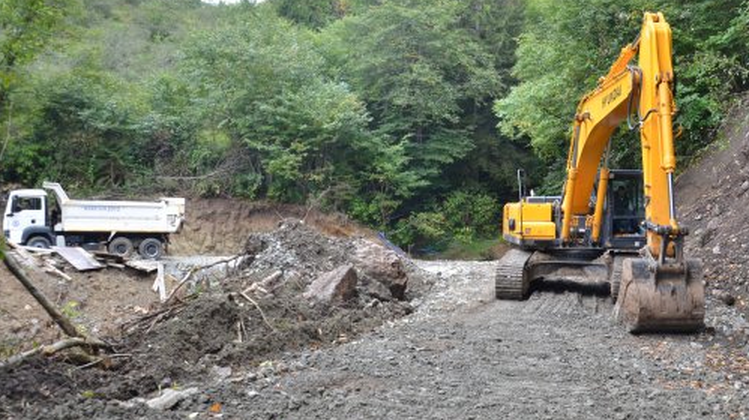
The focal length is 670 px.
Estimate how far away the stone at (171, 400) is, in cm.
446.9
